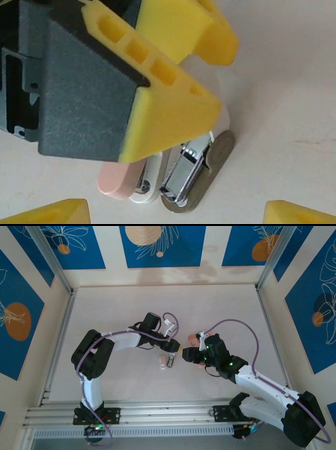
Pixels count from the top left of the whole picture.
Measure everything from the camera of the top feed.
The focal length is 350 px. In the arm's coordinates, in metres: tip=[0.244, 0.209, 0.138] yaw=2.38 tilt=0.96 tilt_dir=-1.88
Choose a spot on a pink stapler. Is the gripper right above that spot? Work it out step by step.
Pink stapler: at (121, 181)
Where the gripper would land: (295, 222)
Gap right in the image ~ -0.093 m
Gap up in the image ~ 0.023 m
Image right, in the arm's axes = (cos(yaw), sin(yaw)) = (cos(2.38), sin(2.38)) = (-0.724, 0.690)
Image up, in the arm's axes = (-sin(yaw), cos(yaw)) = (-0.690, -0.724)
Move = gap right * image right + gap up * image up = -0.093 * (-0.724, 0.690) + 0.023 * (-0.690, -0.724) = (0.051, -0.081) m
New position = tip + move = (0.244, 0.209) + (0.051, -0.081) = (0.295, 0.128) m
Distance to move = sqrt(0.051**2 + (-0.081)**2) = 0.096 m
Lined up (within 0.02 m)? 0.096 >= 0.02, so no
